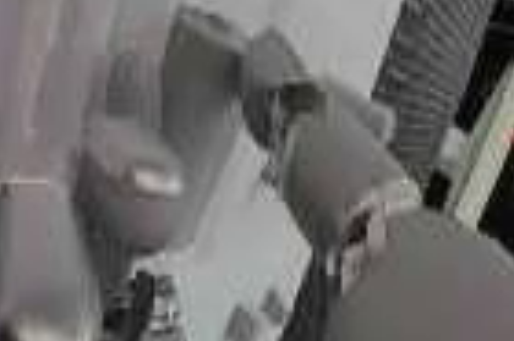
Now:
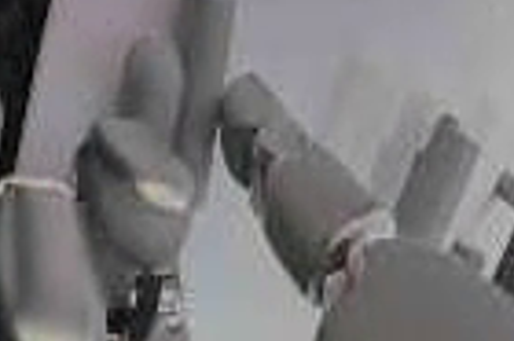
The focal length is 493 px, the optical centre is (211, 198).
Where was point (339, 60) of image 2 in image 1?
out of view
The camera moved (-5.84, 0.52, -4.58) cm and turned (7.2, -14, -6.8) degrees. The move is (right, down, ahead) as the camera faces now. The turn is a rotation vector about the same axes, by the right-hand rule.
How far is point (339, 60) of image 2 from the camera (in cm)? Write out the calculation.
In image 1: out of view, so can't triangulate
Depth by eye ≈ 16.9 cm
